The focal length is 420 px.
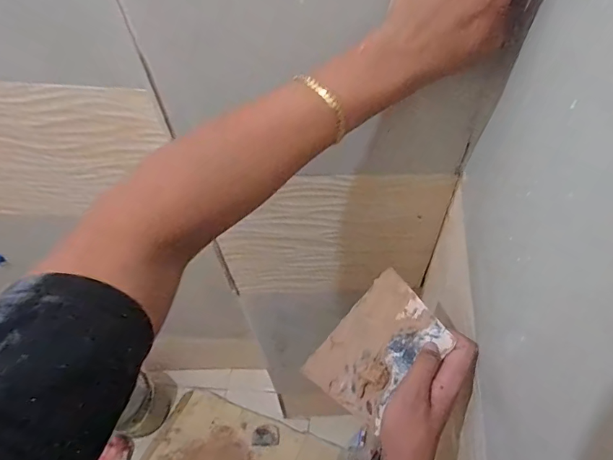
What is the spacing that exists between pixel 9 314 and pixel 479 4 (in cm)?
35.0

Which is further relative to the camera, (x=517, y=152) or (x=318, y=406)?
(x=318, y=406)

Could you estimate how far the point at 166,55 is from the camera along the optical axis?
447 mm

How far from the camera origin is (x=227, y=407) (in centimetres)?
148.7

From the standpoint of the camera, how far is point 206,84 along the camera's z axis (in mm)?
494

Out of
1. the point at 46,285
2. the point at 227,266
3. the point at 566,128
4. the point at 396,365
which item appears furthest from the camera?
the point at 227,266

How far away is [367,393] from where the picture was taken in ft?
1.250

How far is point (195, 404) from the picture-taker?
1.495 m

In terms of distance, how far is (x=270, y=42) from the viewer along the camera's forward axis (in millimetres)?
522

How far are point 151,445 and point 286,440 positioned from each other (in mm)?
420

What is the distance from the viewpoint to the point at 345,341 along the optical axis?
1.344ft

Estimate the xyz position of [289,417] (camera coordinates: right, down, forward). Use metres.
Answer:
(-0.048, 0.643, 1.461)

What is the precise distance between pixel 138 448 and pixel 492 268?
1.328m

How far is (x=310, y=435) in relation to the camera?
1407 mm

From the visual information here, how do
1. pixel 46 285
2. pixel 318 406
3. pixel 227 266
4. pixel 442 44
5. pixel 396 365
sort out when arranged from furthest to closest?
1. pixel 318 406
2. pixel 227 266
3. pixel 396 365
4. pixel 442 44
5. pixel 46 285

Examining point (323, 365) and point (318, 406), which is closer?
point (323, 365)

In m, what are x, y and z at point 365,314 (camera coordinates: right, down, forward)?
(0.061, 0.084, 0.412)

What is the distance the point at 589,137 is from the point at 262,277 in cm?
53.7

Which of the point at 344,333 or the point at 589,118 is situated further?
the point at 589,118

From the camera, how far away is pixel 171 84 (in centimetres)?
46.1

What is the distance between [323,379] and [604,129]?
1.598ft

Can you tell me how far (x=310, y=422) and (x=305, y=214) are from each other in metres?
1.075

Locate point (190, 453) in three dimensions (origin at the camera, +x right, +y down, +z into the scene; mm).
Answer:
(-352, 712, 1408)
